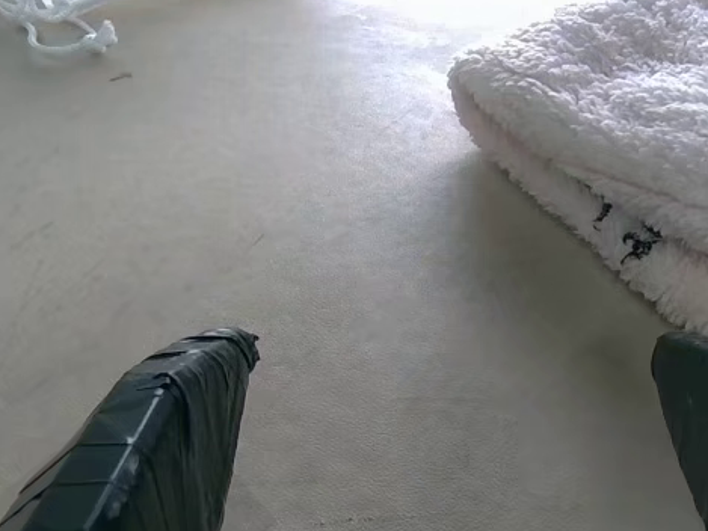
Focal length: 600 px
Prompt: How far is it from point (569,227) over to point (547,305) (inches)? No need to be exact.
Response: I'd say 1 inch.

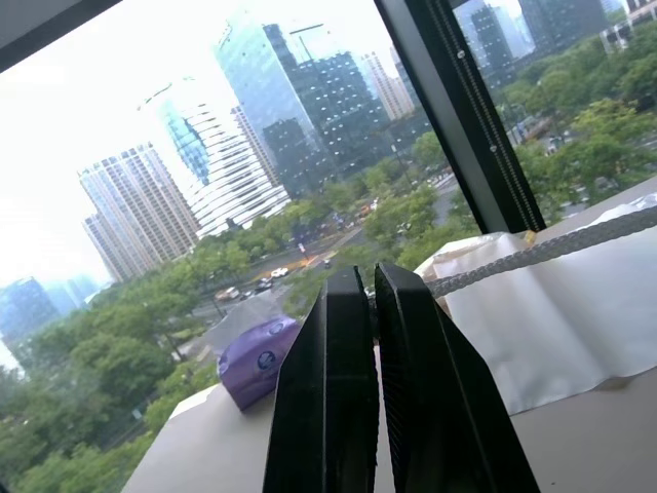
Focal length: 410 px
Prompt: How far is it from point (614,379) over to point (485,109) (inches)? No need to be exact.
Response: I'd say 26 inches.

